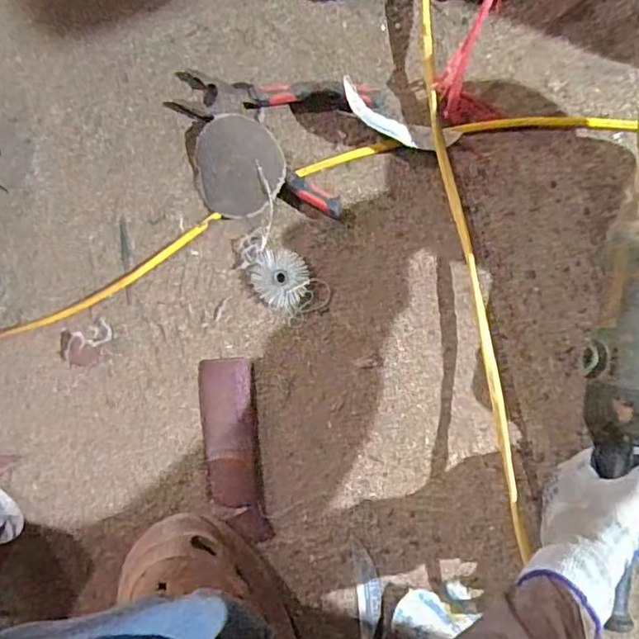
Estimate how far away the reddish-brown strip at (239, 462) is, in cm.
51.2
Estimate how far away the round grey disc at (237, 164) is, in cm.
50.4
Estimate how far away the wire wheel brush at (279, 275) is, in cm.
50.6
